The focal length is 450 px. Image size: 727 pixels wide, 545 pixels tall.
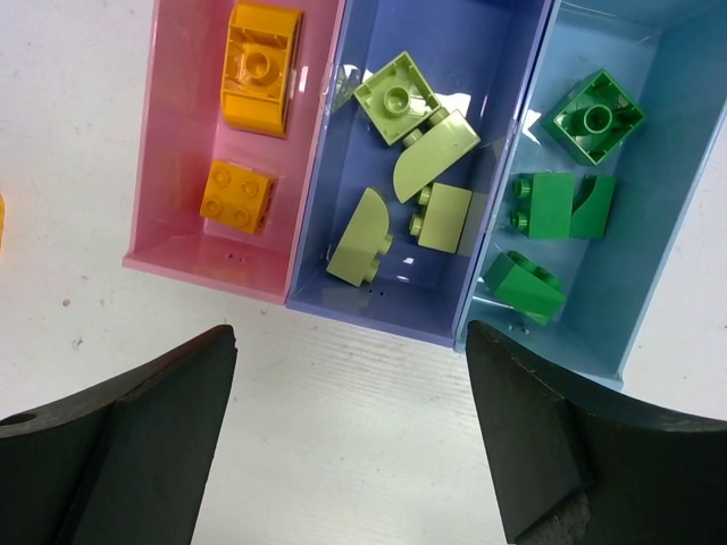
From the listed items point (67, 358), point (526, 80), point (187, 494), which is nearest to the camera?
point (187, 494)

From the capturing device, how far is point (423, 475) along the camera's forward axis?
0.292 metres

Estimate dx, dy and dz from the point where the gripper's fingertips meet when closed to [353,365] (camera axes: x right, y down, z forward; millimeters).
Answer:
(-2, 36, 129)

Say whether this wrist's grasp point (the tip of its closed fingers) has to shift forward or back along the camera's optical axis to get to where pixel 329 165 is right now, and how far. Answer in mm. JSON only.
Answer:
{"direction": "forward", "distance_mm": 55}

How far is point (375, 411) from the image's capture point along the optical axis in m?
0.284

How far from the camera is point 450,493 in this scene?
0.964 feet

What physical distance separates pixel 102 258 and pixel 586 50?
29.8cm

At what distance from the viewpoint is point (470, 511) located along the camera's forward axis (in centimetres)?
29.6

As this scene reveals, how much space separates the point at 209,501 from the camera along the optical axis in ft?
1.017

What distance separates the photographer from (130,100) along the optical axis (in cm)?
25.3

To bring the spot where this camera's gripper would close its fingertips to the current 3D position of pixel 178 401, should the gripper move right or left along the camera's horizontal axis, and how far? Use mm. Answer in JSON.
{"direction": "left", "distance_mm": 38}

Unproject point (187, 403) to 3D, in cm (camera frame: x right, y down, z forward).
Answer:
(-4.4, 3.1, 10.9)

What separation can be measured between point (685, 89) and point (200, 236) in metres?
0.246

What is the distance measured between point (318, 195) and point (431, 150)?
0.193 feet

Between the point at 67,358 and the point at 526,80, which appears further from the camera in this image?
the point at 67,358

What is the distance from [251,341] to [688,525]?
0.253m

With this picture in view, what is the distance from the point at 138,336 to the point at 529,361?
25.9 centimetres

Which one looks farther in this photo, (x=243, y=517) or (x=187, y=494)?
(x=243, y=517)

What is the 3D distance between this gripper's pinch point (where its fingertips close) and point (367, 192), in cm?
9.2

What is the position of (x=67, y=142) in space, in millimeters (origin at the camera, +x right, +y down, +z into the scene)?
(-175, -78, 261)

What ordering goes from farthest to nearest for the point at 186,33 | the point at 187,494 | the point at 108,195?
the point at 108,195 → the point at 186,33 → the point at 187,494

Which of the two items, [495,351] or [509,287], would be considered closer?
[495,351]

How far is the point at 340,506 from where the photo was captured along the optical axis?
303 mm

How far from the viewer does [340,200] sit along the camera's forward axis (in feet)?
0.828

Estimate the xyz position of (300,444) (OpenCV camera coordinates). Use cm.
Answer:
(-4.3, 11.1, 29.4)

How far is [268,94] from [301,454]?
22.1 cm

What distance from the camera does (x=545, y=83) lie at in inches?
9.05
